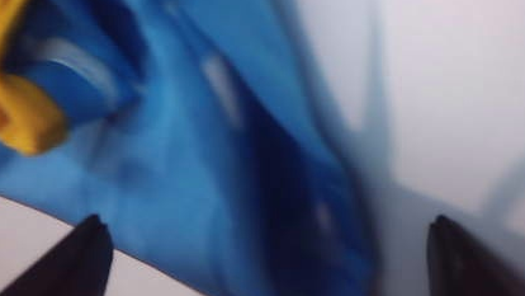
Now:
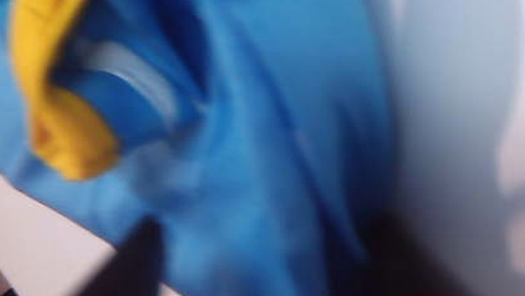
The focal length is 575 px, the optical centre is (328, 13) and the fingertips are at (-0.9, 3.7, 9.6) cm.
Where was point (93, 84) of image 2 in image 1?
[40, 70]
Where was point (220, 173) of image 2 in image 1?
[164, 146]
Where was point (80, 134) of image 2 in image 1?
[32, 111]
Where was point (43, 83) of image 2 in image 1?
out of view
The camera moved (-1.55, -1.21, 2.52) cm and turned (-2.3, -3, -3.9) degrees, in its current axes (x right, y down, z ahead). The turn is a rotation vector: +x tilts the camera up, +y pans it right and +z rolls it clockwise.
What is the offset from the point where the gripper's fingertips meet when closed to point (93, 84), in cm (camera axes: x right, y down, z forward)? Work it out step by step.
Match in image 1: (40, 70)
Lens distortion: small
With the camera's turn undone = (40, 70) rotated by (2.3, 3, 3.9) degrees = (75, 28)
Disparity in y = 28 - 84 = -56 px
Pixels from centre = 28 - 13 = 15 px
Depth = (focal length × move down - pixels from centre × move ahead) / disparity = (575 × (-1.21) - 15 × 2.52) / (-56) = (-695.75 - 37.8) / (-56) = -733.55 / (-56) = 13.1 cm
Right of the camera = (x - centre x) × depth / focal length = (93 - 328) × 13.1 / 575 = -5.4 cm
Down from the camera = (y - centre y) × depth / focal length = (84 - 13) × 13.1 / 575 = 1.6 cm
From the fingertips = (right, down, depth) - fingertips = (-5.4, 1.6, 13.1) - (-0.9, 3.7, 9.6) = (-4.5, -2.1, 3.5) cm
Would closing now pinch that exact spot? no
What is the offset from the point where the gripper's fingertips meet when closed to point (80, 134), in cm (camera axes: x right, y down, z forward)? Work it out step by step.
Match in image 1: (32, 111)
Lens distortion: small
With the camera's turn undone = (32, 111) rotated by (2.3, 3, 3.9) degrees = (66, 67)
Disparity in y = 67 - 134 = -67 px
Pixels from centre = 67 - 13 = 54 px
Depth = (focal length × move down - pixels from centre × move ahead) / disparity = (575 × (-1.21) - 54 × 2.52) / (-67) = (-695.75 - 136.08) / (-67) = -831.83 / (-67) = 12.4 cm
Right of the camera = (x - centre x) × depth / focal length = (80 - 328) × 12.4 / 575 = -5.3 cm
Down from the camera = (y - centre y) × depth / focal length = (134 - 13) × 12.4 / 575 = 2.6 cm
From the fingertips = (right, down, depth) - fingertips = (-5.3, 2.6, 12.4) - (-0.9, 3.7, 9.6) = (-4.4, -1.1, 2.8) cm
Would closing now pinch that exact spot? no
